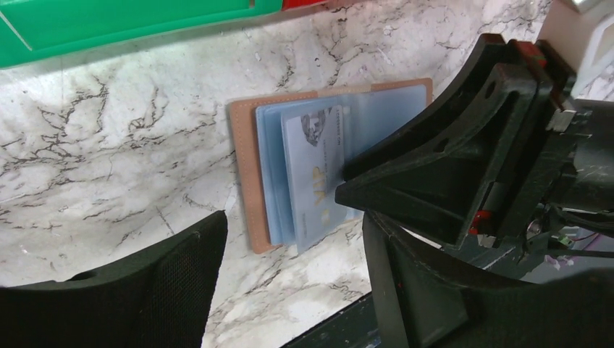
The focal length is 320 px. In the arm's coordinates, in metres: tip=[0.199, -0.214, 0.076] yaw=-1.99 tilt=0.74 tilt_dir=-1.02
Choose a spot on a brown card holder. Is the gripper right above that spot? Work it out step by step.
Brown card holder: at (242, 106)
Spot straight below the gripper: (252, 181)
Gap right in the image ≈ -0.004 m
Gap up in the image ≈ 0.048 m
Image right, in the arm's axes = (cos(yaw), sin(yaw)) = (cos(-1.99), sin(-1.99)) = (-0.407, -0.913)
Image up, in the arm's axes = (-sin(yaw), cos(yaw)) = (0.913, -0.407)
Move = gap right × image right + gap up × image up = -0.004 × (-0.407, -0.913) + 0.048 × (0.913, -0.407) = (0.045, -0.016) m
Target = tip + move = (0.199, -0.214) + (0.045, -0.016) = (0.244, -0.230) m
Length of the move = √(0.045² + (-0.016)²) = 0.048 m
Lined up (within 0.02 m)? 0.048 ≥ 0.02, so no
